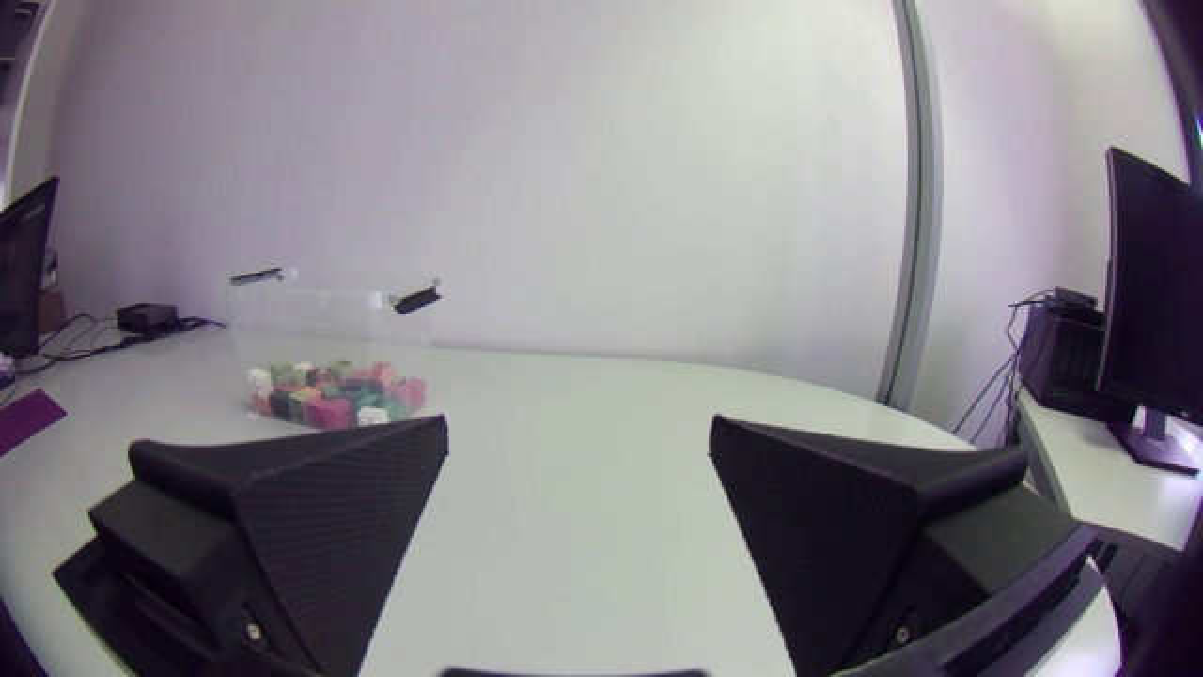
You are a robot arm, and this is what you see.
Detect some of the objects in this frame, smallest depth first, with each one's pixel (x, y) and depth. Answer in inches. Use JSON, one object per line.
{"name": "clear plastic box", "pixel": [320, 348], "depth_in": 15.9}
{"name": "colorful cube", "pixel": [281, 371], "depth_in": 16.6}
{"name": "colorful cube", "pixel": [337, 412], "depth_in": 17.0}
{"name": "colorful cube", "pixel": [260, 384], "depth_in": 17.0}
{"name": "colorful cube", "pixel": [279, 401], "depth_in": 17.2}

